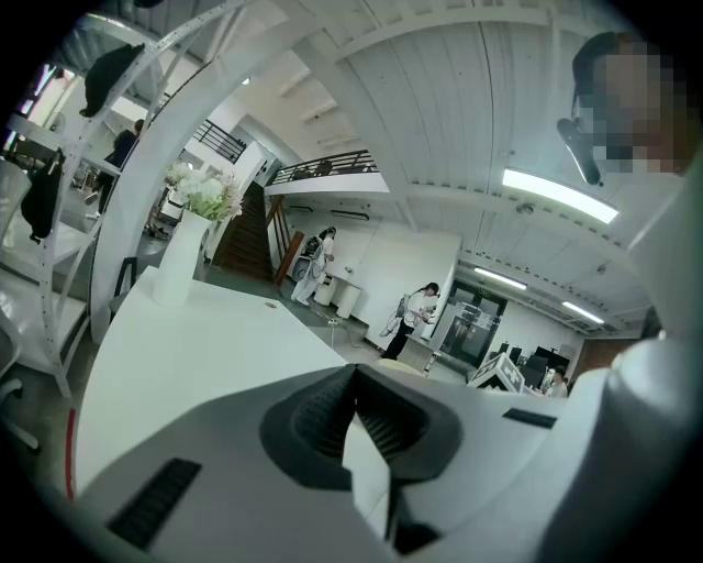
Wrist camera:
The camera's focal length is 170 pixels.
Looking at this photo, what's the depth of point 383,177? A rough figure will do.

7 ft from the camera.

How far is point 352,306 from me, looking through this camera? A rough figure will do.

About 11 ft from the camera.

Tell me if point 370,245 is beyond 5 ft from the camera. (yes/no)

Yes

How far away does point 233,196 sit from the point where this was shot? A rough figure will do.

Depth: 1 ft.

